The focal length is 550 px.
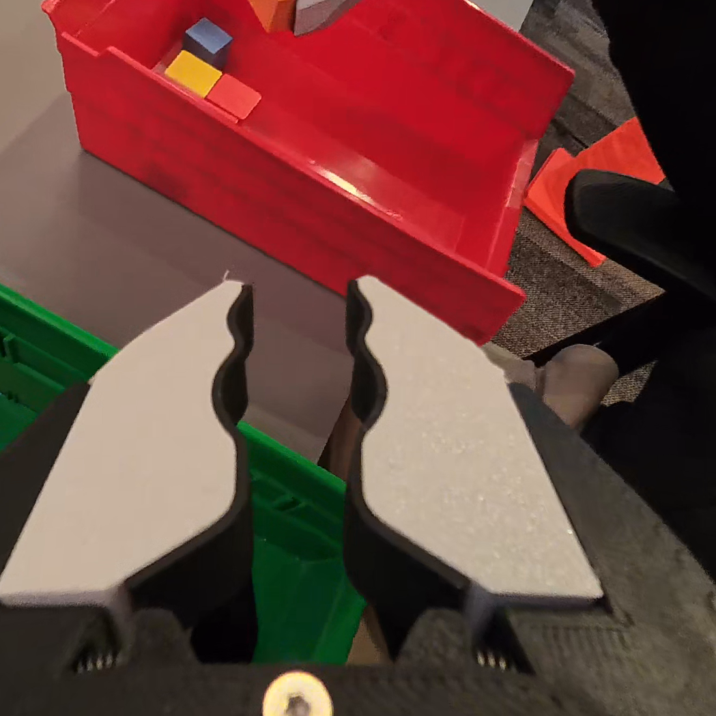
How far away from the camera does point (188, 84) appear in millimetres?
343

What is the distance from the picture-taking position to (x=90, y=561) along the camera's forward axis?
63mm

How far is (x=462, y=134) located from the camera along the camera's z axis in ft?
1.487

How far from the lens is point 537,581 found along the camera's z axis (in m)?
0.067

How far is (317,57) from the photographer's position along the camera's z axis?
0.431 metres

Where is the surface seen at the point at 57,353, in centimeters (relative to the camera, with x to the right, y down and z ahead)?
(-12.0, -0.2, 20.8)

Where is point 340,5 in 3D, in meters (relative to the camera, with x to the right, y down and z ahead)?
(-0.011, -0.187, 0.281)

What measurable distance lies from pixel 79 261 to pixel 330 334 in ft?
0.528

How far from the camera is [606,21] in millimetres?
313

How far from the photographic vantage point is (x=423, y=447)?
83mm

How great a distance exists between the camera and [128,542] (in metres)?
0.066

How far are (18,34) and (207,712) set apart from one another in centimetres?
44.1

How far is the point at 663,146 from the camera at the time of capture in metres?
0.357

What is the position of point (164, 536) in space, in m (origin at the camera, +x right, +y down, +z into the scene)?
(-0.024, 0.022, 0.067)
